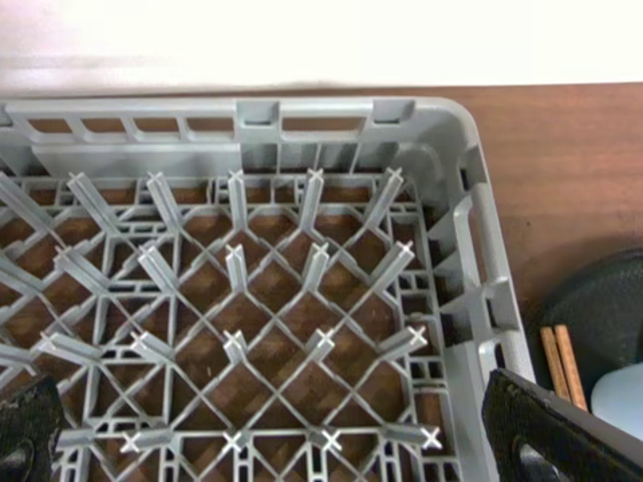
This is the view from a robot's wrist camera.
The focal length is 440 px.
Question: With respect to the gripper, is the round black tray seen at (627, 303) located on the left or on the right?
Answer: right

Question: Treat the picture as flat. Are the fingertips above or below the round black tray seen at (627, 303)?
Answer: below

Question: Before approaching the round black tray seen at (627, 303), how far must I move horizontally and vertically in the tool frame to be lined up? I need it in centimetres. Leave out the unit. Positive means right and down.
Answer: [28.8, 12.8]

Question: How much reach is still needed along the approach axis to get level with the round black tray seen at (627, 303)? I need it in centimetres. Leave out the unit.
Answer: 22.4

